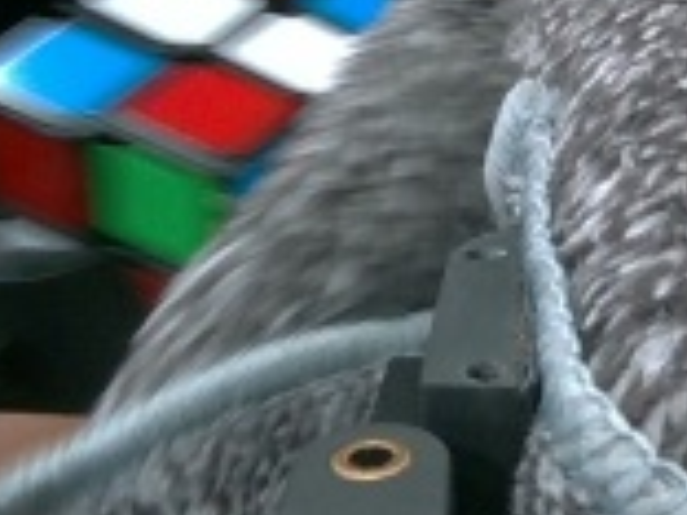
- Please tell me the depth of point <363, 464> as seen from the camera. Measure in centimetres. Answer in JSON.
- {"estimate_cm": 7.3}
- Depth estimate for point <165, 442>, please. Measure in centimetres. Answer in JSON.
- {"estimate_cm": 9.6}
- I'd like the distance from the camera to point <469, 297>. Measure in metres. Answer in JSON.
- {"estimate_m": 0.086}
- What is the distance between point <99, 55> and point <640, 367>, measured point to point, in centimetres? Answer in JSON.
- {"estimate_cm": 8.3}
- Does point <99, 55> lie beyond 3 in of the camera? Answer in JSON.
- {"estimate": true}
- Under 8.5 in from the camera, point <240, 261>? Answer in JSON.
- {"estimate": true}
